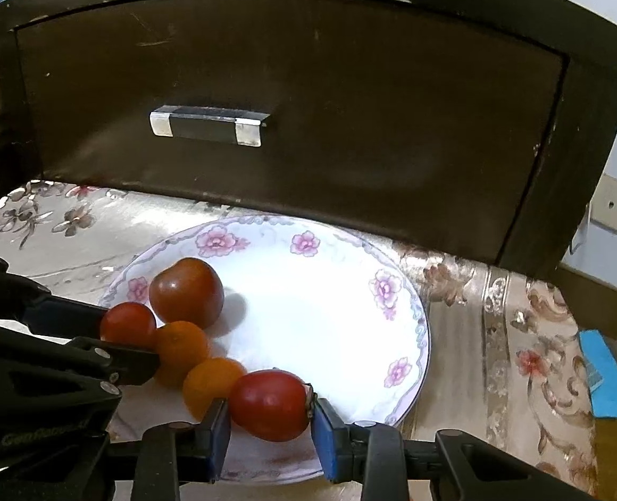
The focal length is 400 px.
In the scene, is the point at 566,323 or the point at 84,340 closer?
the point at 84,340

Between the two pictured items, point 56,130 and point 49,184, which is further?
point 49,184

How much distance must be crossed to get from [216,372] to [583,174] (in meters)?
0.249

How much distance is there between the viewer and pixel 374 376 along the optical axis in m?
0.191

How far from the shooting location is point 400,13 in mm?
197

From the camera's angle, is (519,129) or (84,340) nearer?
(84,340)

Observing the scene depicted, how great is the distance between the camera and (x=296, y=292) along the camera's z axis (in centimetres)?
24.4

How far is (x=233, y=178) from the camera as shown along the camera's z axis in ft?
0.974

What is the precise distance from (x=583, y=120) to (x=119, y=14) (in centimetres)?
32.4

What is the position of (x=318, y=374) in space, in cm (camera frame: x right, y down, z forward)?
(0.6, 6.4, 19.8)

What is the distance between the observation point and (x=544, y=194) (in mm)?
227

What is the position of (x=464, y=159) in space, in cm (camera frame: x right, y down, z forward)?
(10.0, -6.1, 23.7)

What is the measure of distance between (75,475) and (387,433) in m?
0.071

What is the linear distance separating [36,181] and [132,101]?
17.6cm

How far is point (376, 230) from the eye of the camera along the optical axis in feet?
0.937

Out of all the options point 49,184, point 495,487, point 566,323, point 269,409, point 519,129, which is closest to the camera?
point 495,487

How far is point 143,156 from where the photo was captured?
1.012 feet

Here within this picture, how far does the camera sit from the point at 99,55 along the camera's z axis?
26.1 centimetres

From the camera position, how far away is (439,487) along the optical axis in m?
0.073

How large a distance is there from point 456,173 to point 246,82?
150 mm

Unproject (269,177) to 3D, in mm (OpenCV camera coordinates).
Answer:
(-28, -55, 288)

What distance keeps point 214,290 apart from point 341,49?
164 millimetres

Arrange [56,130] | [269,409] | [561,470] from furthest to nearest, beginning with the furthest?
1. [56,130]
2. [561,470]
3. [269,409]
